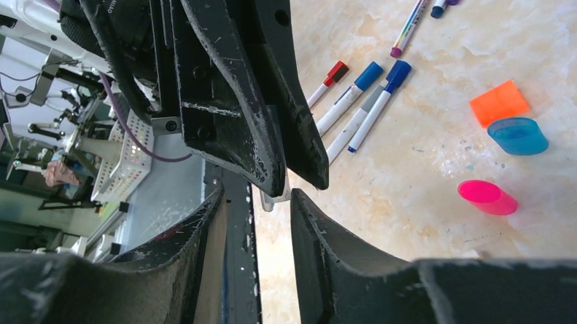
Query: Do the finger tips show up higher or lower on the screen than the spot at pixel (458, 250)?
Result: higher
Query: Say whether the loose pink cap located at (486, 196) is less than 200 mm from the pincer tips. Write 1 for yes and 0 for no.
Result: 1
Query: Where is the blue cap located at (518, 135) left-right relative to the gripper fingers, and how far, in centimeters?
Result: 16.3 cm to the right
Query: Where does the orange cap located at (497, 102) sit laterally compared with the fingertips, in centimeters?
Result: 17.3 cm to the right
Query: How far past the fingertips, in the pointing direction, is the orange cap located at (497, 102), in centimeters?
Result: 9.4 cm
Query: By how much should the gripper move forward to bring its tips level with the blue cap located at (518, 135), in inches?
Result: 2.2 in
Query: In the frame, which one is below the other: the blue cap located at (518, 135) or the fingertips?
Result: the fingertips
